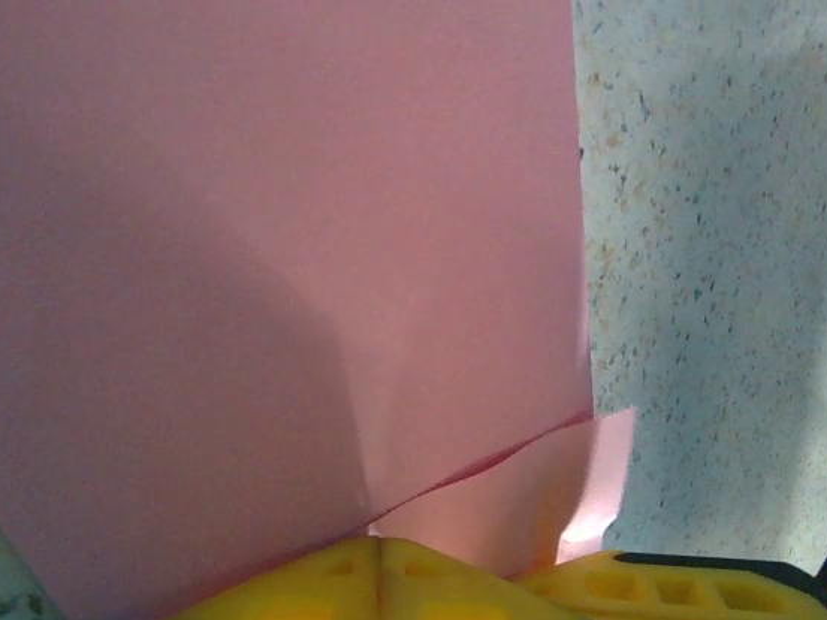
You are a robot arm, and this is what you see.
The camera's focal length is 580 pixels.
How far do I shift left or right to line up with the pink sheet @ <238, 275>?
left: 0.7 inches

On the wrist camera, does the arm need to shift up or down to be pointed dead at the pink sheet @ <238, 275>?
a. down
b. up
b. up

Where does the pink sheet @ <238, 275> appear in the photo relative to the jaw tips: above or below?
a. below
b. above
b. above

